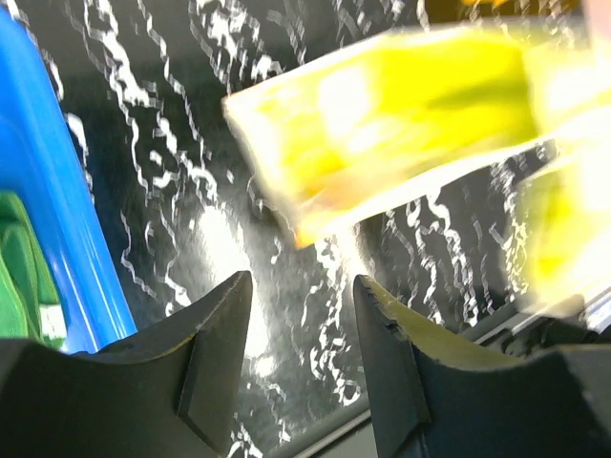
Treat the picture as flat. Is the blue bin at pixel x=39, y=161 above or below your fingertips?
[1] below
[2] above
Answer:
[2] above
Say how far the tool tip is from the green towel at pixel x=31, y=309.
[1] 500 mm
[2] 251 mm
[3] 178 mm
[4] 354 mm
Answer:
[2] 251 mm
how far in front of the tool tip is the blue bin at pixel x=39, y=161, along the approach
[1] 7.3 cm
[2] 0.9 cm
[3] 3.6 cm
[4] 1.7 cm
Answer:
[1] 7.3 cm
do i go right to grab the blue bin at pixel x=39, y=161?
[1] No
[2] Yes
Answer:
[1] No
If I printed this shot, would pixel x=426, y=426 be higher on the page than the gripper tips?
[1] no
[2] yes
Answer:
[1] no
